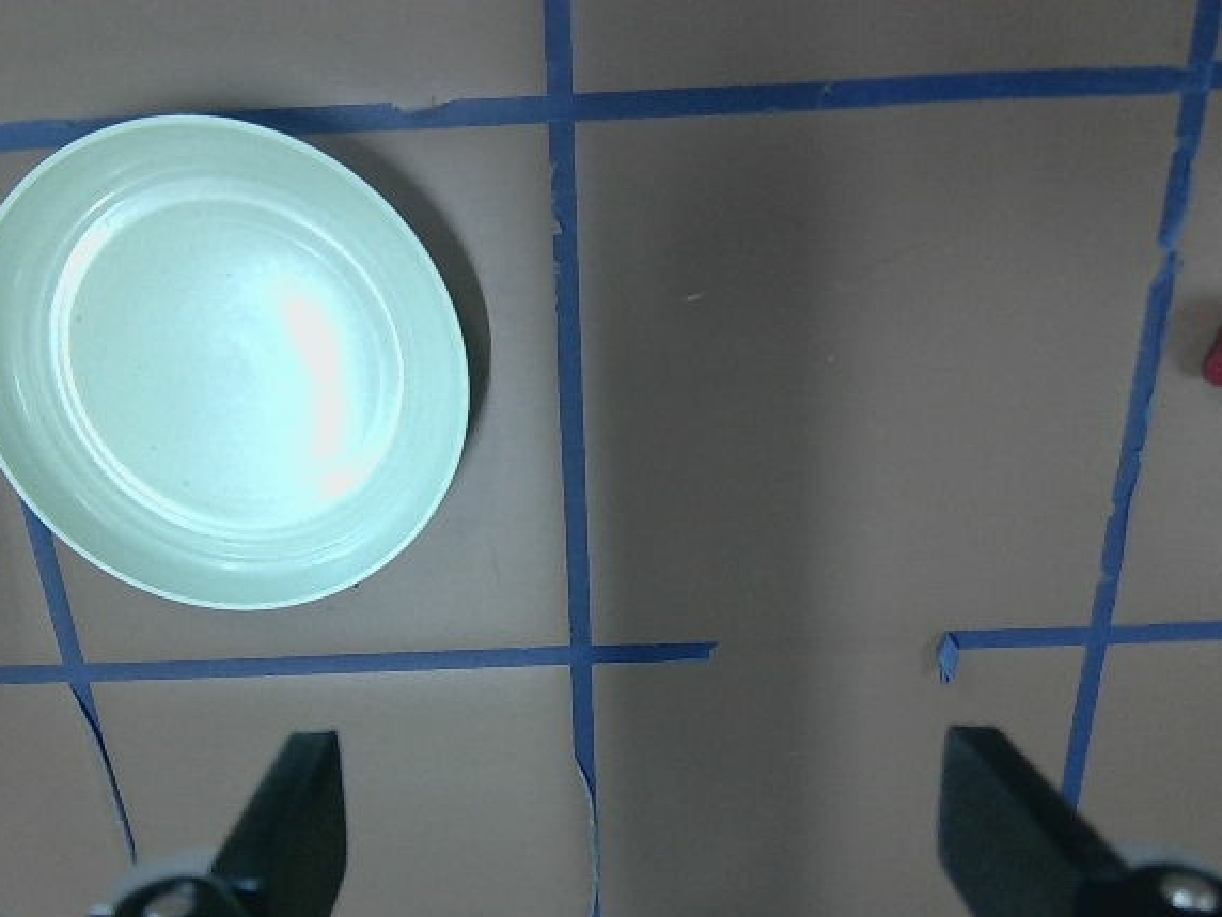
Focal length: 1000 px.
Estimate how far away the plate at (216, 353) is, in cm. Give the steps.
Physical size ≈ 19.5 cm
Edge pixels: (29, 175), (402, 549)
Size in the image = √((402 − 29)² + (549 − 175)²) = 528 px
Depth = focal length × physical size / size in the image = 1000 × 19.5 / 528 = 36.9 cm
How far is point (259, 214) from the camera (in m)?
0.38
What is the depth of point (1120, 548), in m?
0.44
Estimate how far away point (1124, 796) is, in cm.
49.1
